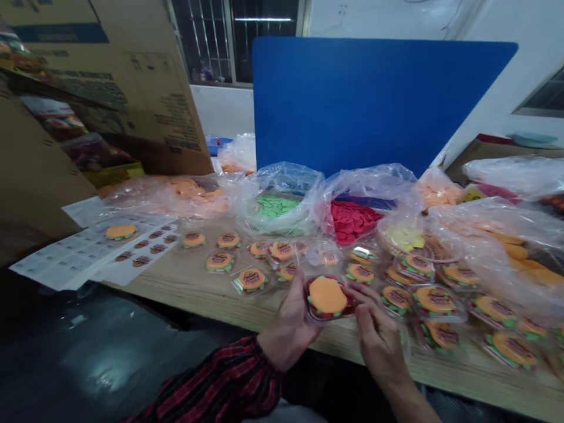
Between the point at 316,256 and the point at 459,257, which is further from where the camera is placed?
the point at 459,257

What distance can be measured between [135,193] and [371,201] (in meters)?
0.79

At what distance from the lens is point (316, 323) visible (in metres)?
0.25

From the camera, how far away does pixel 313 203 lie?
0.53 metres

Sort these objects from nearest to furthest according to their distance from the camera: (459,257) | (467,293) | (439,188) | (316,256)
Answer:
1. (316,256)
2. (467,293)
3. (459,257)
4. (439,188)

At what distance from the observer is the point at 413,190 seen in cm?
47.6

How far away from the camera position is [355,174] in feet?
1.50

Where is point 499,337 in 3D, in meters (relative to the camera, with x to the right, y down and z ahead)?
(0.416, 0.319, 0.337)

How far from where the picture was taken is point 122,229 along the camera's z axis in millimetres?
493

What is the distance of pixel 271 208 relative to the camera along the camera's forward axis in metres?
0.68

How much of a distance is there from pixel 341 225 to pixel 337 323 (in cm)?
32.1

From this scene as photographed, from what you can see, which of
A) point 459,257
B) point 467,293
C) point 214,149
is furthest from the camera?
point 214,149

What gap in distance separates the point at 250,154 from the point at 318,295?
751mm

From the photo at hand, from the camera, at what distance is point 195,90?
2.06 meters

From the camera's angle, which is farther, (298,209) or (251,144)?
(251,144)

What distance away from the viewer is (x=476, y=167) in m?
0.72

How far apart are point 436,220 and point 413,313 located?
364mm

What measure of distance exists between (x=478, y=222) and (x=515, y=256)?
14.8cm

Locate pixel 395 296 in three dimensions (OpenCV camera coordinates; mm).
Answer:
(244, 241, 387)

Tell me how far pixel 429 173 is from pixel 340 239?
0.62 meters

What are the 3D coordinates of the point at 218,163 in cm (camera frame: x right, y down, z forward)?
(-32.2, -32.8, 95.1)

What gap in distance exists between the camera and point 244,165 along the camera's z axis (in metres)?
0.85
